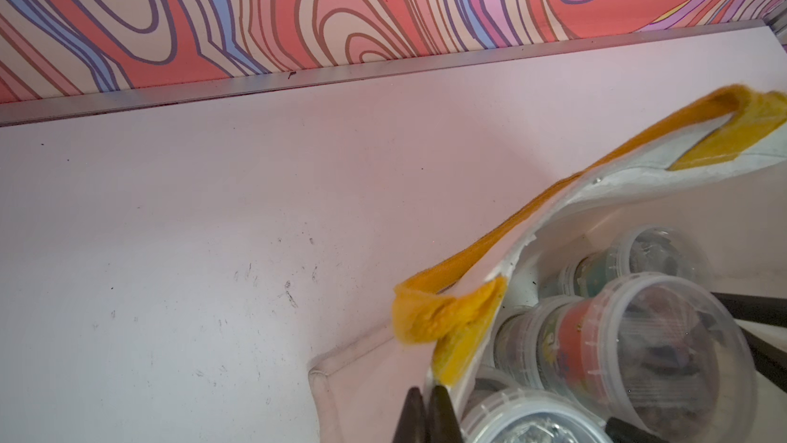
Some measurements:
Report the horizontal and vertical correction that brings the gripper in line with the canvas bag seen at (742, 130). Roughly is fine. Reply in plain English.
For the TCP to aim directly at the canvas bag seen at (742, 130), the required in-plane correction is 0.14 meters to the right and 0.06 meters up.
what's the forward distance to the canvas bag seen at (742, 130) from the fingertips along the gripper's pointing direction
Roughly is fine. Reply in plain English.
In the gripper's forward direction, the gap from the tips to the canvas bag seen at (742, 130) measures 0.08 meters.
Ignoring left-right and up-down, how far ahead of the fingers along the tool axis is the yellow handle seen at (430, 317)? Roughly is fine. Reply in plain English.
The along-axis distance from the fingertips to the yellow handle seen at (430, 317) works out to 0.01 meters.
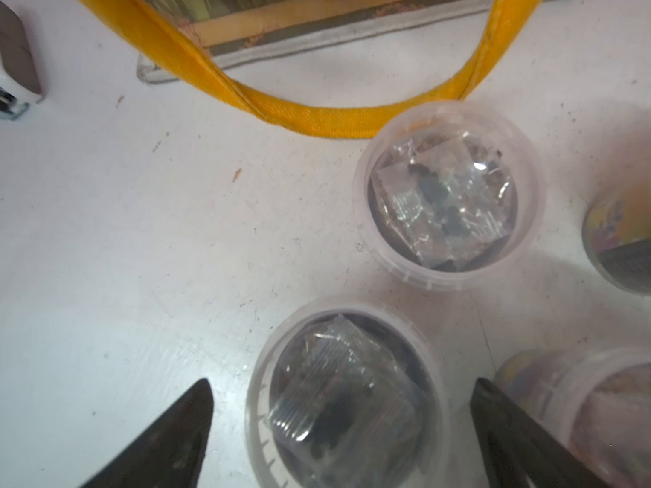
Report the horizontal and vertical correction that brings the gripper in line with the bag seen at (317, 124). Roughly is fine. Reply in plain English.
For the TCP to aim directly at the bag seen at (317, 124), the required in-plane correction is 0.02 meters to the left and 0.06 meters up.
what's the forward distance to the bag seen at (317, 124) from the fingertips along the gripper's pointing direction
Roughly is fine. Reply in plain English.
In the gripper's forward direction, the gap from the tips to the bag seen at (317, 124) measures 0.14 meters.
